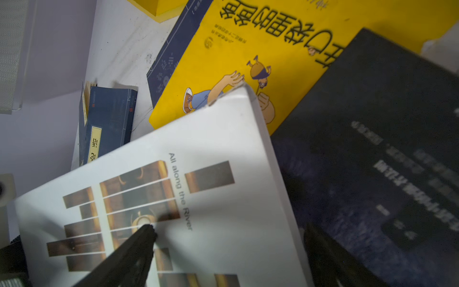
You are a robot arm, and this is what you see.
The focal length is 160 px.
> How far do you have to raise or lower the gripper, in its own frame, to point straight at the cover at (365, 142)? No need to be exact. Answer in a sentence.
The gripper's vertical error to the cover at (365, 142), expressed in its own frame, is 5 cm up.
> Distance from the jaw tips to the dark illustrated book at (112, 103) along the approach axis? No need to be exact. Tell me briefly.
25 cm forward.
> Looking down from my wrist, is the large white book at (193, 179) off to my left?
yes
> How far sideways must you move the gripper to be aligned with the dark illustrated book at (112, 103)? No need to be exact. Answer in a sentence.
It's 22 cm to the left.
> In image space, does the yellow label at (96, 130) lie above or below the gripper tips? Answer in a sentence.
In the shot, the yellow label at (96, 130) is above the gripper tips.
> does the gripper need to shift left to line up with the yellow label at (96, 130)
yes
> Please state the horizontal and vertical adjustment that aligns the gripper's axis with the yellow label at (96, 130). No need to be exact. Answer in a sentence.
Shift 27 cm to the left and 5 cm down.
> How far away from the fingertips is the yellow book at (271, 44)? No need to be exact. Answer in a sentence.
It's 13 cm.
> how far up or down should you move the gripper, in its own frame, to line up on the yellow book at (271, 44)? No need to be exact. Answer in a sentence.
In the tool frame, the vertical correction needed to align with the yellow book at (271, 44) is 9 cm up.
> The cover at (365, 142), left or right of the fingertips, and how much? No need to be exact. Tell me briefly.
7 cm to the right.
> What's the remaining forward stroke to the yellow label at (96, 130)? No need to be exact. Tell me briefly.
Around 25 cm forward.
